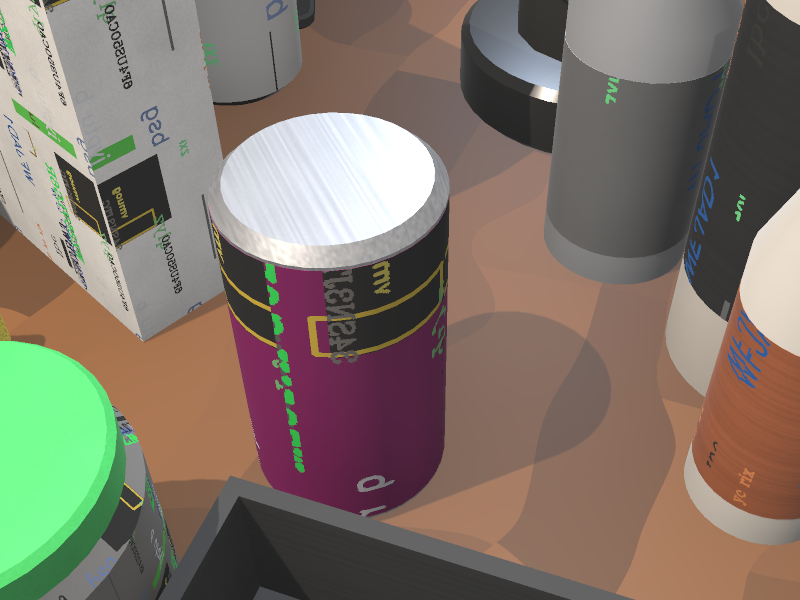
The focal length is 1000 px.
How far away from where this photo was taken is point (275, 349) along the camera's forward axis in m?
0.277

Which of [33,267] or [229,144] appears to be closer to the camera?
[33,267]

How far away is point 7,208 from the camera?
0.437 metres

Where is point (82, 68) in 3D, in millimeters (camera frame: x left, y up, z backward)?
(99, 72, -311)

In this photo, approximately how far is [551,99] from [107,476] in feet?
0.947

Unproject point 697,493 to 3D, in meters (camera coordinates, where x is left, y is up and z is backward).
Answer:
(-0.099, -0.064, -0.333)

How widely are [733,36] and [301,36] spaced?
10.88 inches

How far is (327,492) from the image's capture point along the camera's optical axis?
32.0 cm

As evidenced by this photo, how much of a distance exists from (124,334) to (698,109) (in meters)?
0.235

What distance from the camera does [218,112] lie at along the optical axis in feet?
1.661

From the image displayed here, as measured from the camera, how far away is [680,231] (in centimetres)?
40.3

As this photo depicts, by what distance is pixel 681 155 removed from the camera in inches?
14.54

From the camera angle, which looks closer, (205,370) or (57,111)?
(57,111)

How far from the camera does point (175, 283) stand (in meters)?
0.390

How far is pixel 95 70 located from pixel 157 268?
88 millimetres

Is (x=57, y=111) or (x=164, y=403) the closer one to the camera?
(x=57, y=111)

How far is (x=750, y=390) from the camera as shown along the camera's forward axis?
28.7 cm
